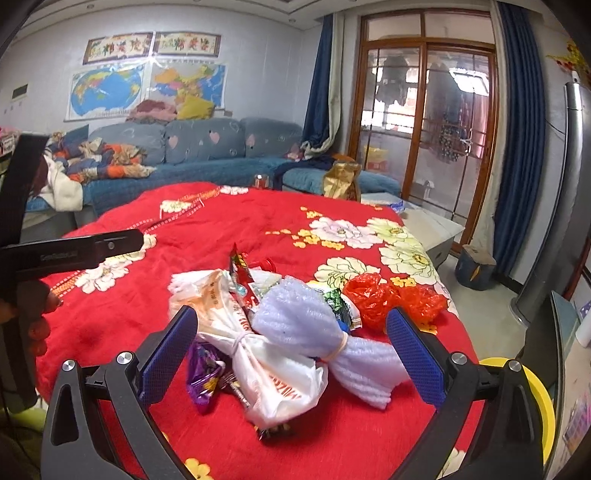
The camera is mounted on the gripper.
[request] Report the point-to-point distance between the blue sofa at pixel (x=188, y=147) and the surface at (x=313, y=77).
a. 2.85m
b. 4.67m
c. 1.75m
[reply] c.
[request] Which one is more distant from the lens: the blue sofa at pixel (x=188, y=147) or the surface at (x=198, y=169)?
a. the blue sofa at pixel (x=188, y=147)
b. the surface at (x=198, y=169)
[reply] a.
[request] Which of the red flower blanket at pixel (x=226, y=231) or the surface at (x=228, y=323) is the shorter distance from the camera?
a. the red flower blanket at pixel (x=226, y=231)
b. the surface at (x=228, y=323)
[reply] b.
